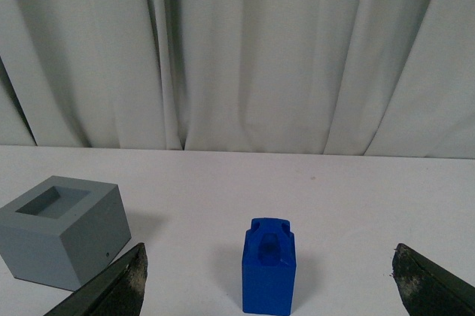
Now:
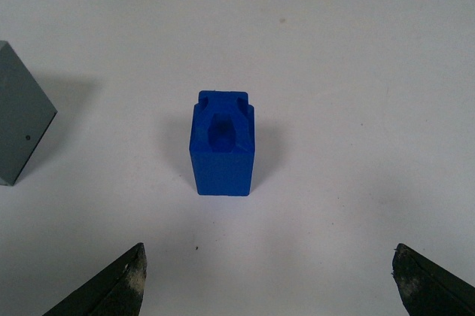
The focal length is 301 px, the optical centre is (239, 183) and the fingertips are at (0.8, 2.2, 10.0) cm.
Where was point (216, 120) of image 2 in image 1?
[265, 239]
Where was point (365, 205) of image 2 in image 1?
out of view
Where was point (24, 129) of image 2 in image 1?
[107, 247]
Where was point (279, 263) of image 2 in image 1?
out of view
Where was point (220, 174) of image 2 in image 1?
[265, 289]
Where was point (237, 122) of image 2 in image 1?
[282, 240]
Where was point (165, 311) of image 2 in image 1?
out of view
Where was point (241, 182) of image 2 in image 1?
[283, 299]
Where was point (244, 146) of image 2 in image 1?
[287, 261]
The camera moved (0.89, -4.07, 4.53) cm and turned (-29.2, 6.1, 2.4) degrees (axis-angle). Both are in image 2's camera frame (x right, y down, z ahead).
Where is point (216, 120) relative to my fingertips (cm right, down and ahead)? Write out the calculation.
Match in image 1: (265, 239)
Lens distortion: small
With the camera's turn undone = (265, 239) rotated by (29.2, -6.1, -2.4) degrees = (232, 81)
Disparity in y = 81 - 120 = -39 px
Pixels from centre = 81 - 183 = -102 px
Depth = (focal length * move down - pixels from centre * move ahead) / disparity = (301 * (-4.07) - (-102) * 4.53) / (-39) = (-1225.07 - (-462.06)) / (-39) = -763.01 / (-39) = 19.6 cm
Right of the camera = (x - centre x) * depth / focal length = (216 - 239) * 19.6 / 301 = -1.5 cm
Down from the camera = (y - centre y) * depth / focal length = (120 - 183) * 19.6 / 301 = -4.1 cm
Offset = (right, down, depth) - fingertips = (-1.5, -4.1, 19.6) - (0.8, 2.2, 10.0) = (-2.3, -6.3, 9.6) cm
If I closed now, would that point be between the fingertips? no
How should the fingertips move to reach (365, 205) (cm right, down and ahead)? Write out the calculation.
Match in image 1: out of view, so can't triangulate
Estimated depth ≈ 26.2 cm
Right of the camera = (x - centre x) * depth / focal length = (365 - 239) * 26.2 / 301 = 11.0 cm
Down from the camera = (y - centre y) * depth / focal length = (205 - 183) * 26.2 / 301 = 1.9 cm
Offset = (right, down, depth) - fingertips = (11.0, 1.9, 26.2) - (0.8, 2.2, 10.0) = (10.2, -0.3, 16.2) cm
If I closed now, would that point be between the fingertips? no
